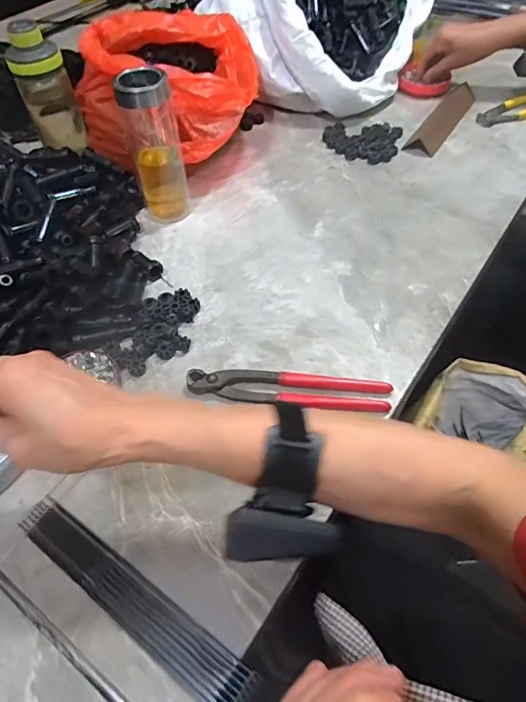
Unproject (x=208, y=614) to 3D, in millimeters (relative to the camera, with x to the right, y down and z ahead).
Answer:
(-42, 202, 359)

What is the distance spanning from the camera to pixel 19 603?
368mm

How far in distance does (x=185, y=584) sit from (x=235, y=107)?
0.57m

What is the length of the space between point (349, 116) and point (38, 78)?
47.7cm

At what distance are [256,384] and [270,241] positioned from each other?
0.742 feet

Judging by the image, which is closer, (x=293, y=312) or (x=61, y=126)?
(x=293, y=312)

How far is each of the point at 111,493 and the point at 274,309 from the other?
259mm

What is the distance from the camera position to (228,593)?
366 mm

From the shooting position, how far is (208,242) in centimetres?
61.4

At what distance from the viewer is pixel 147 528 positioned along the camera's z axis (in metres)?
0.40

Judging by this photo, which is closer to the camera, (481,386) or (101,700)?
(101,700)

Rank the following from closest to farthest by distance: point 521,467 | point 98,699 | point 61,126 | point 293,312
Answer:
point 521,467 < point 98,699 < point 293,312 < point 61,126

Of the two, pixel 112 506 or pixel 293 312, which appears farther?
pixel 293 312

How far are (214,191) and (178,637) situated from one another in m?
0.55

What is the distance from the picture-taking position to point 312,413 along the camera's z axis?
30.5cm

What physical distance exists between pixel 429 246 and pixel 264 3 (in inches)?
18.43

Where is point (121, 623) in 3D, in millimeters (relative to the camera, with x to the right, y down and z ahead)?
(-108, 208, 357)

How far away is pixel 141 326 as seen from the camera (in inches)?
20.30

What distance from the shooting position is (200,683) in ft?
1.09

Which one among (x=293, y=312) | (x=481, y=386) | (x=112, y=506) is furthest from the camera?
(x=481, y=386)

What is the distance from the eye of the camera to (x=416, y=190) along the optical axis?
673 millimetres

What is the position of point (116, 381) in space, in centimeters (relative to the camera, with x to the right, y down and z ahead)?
(-15.2, 3.1, 48.7)

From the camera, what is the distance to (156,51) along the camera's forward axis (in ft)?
2.46
